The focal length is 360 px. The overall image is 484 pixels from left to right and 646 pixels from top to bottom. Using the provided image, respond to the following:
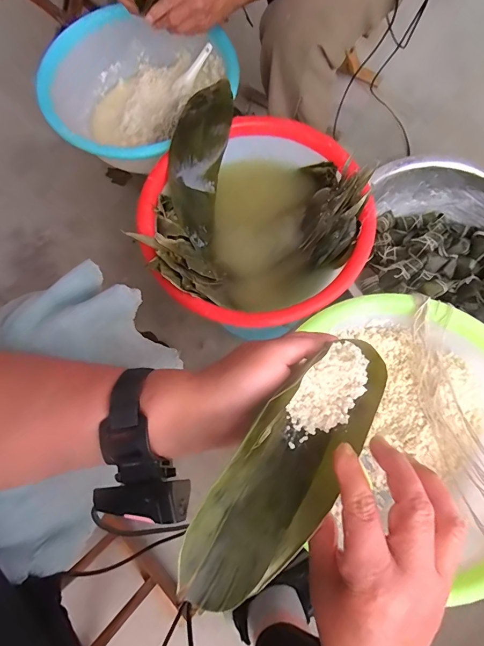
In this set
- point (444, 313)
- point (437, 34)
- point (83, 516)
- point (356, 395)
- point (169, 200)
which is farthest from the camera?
point (437, 34)

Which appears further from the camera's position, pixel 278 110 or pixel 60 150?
pixel 60 150

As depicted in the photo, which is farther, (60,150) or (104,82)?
(60,150)

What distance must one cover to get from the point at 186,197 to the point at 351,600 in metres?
0.560

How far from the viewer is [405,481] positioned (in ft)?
0.730

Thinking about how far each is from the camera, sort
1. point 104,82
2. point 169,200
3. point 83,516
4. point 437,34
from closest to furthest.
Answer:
point 83,516, point 169,200, point 104,82, point 437,34

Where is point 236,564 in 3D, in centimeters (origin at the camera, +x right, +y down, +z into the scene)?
(-0.3, 14.9, 22.0)

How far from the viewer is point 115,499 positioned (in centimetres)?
26.9

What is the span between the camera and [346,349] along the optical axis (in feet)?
1.044

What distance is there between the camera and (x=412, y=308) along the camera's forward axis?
0.498m

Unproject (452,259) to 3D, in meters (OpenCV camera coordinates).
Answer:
(0.471, -0.142, 0.794)

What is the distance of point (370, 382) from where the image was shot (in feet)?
1.002

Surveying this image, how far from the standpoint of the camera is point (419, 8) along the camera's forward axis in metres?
0.719

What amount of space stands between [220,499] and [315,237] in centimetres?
46.1

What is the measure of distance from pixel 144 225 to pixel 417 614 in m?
0.536

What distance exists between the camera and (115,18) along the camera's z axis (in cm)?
68.9

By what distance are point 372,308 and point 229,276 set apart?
0.231 m

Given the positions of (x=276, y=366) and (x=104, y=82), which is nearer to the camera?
(x=276, y=366)

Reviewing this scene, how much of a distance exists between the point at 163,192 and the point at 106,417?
0.431m

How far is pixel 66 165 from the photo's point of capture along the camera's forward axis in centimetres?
103.2

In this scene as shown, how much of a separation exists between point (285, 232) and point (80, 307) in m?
0.379

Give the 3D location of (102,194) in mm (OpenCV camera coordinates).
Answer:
(-408, -375, 1037)

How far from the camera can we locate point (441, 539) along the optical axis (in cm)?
21.5
